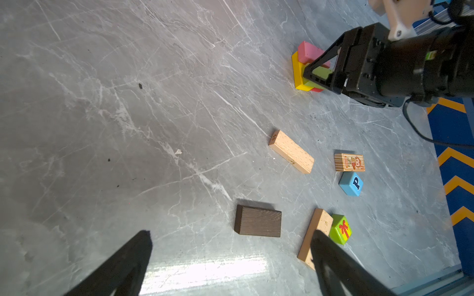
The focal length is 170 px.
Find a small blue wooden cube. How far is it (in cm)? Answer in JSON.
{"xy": [351, 183], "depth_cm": 27.9}
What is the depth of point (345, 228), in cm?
25.5
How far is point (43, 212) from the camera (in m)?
0.14
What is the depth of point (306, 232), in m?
0.25
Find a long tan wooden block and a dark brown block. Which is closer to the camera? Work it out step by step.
Long tan wooden block: at (282, 144), depth ≈ 24.1 cm
Dark brown block: at (257, 221), depth ≈ 20.4 cm
Depths: 20.4 < 24.1
Answer: dark brown block
